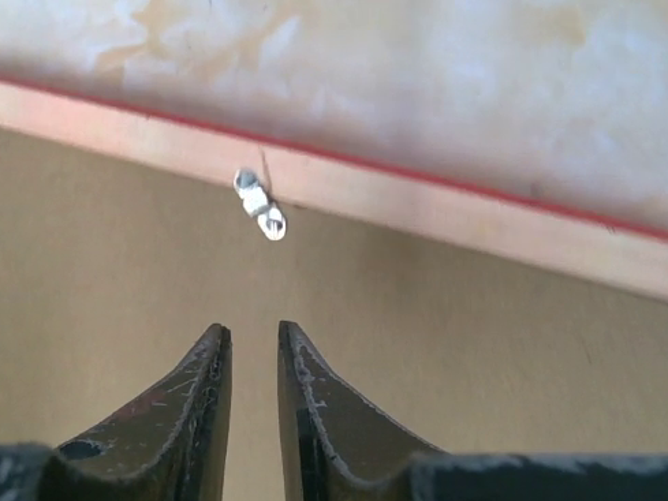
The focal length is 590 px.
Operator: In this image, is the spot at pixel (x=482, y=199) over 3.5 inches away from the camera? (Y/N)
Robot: Y
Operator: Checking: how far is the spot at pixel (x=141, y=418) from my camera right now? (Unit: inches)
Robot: Roughly 3.3 inches
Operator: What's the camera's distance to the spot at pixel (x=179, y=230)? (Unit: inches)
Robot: Roughly 7.7 inches
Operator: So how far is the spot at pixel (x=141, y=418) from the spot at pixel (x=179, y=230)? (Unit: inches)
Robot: Roughly 4.7 inches
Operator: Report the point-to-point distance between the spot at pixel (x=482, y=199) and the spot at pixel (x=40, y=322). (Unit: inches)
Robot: Roughly 6.8 inches
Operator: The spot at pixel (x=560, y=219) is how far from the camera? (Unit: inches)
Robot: Roughly 6.5 inches
